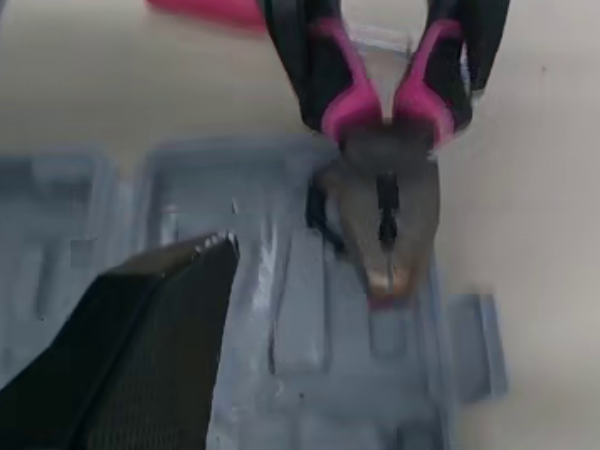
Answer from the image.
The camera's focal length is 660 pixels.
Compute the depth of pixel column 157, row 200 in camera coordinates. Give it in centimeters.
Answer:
Approx. 30.2 centimeters
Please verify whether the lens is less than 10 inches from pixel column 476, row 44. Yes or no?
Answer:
Yes
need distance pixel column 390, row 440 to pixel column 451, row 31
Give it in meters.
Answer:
Approx. 0.150 meters
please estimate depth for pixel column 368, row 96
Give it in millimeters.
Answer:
Approx. 186 millimeters
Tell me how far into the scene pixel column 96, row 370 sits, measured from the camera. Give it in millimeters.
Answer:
Approx. 67 millimeters
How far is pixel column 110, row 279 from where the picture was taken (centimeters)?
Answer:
Approx. 8.1 centimeters
